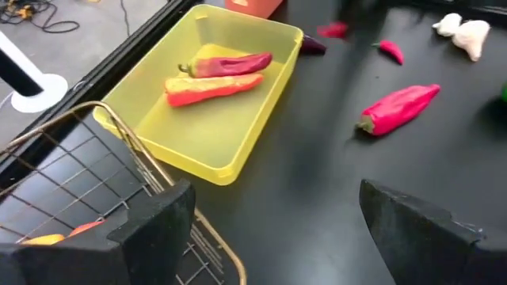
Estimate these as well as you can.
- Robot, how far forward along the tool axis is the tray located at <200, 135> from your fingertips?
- approx. 246 millimetres
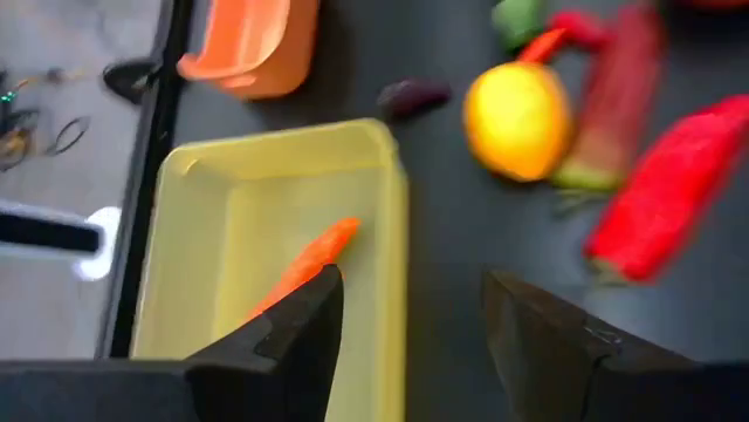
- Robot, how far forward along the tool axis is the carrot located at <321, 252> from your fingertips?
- approx. 155 millimetres
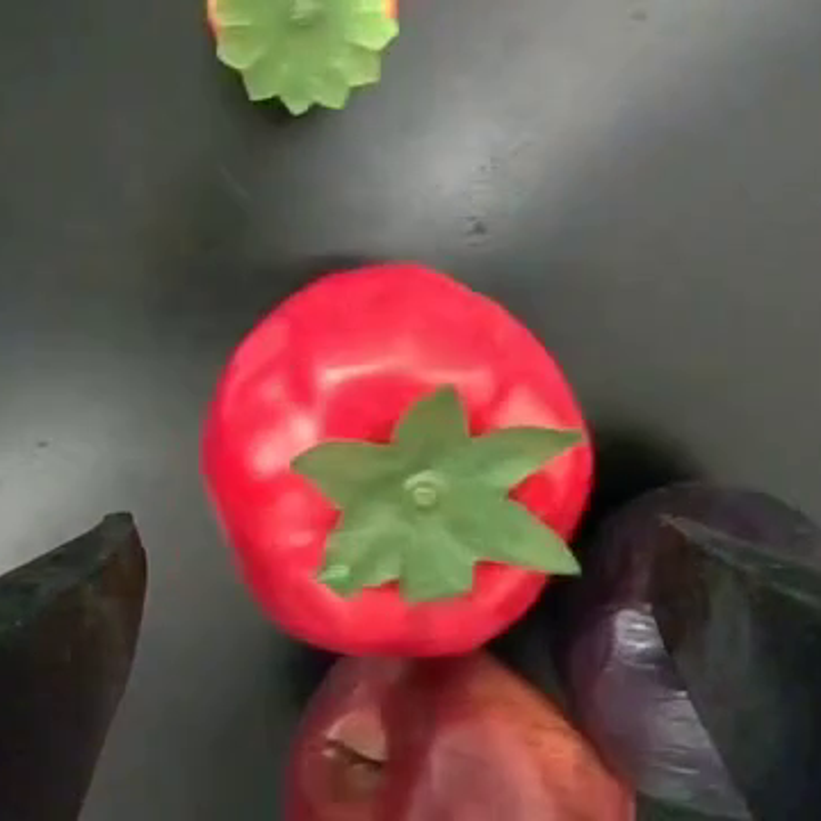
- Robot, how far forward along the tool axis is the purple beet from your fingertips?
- approx. 13 millimetres
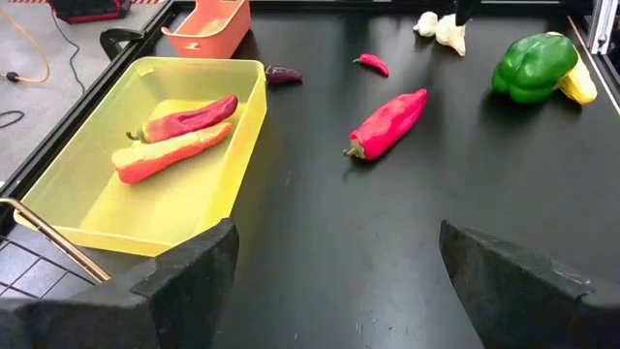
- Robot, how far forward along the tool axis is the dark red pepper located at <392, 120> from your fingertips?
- approx. 276 millimetres
